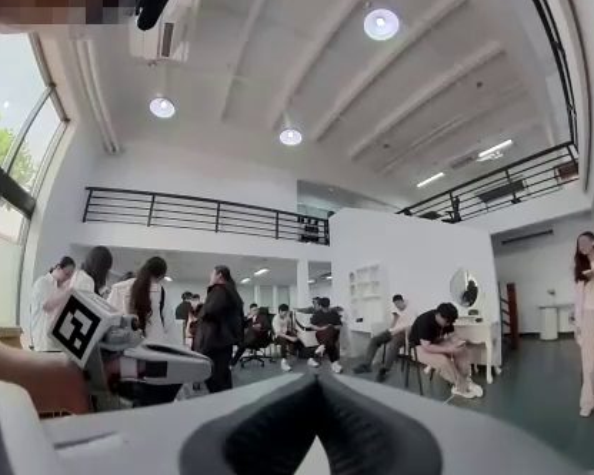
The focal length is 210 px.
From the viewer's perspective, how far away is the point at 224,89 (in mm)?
4838

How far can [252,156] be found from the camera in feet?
19.65

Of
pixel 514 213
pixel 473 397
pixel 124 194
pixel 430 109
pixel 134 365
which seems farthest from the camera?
pixel 430 109

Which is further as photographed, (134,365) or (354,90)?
(354,90)

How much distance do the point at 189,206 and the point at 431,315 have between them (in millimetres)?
5169

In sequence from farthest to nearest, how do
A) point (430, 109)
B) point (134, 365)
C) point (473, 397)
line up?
point (430, 109) → point (473, 397) → point (134, 365)

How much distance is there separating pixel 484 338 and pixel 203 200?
232.58 inches

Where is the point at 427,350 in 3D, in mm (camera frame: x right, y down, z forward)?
(1461, 1241, 1940)

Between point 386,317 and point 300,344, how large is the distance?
1.81 m

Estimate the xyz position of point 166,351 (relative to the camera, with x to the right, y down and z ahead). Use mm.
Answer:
(-179, 146, 242)

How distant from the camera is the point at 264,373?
332.9 centimetres

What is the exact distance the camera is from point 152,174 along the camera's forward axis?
4.70 m

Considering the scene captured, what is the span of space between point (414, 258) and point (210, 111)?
20.352ft

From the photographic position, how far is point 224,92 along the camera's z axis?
15.896ft

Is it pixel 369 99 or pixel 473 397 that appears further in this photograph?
pixel 369 99

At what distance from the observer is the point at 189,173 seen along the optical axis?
5105mm

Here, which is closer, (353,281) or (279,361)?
(279,361)

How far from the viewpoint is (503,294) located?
3479mm

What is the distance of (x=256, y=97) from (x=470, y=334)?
22.254 ft

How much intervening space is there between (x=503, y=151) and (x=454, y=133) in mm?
1792

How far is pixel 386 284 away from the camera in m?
4.00

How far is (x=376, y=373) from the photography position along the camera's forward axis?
2.88 meters

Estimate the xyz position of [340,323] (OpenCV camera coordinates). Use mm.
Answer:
(853, 1692, 3968)
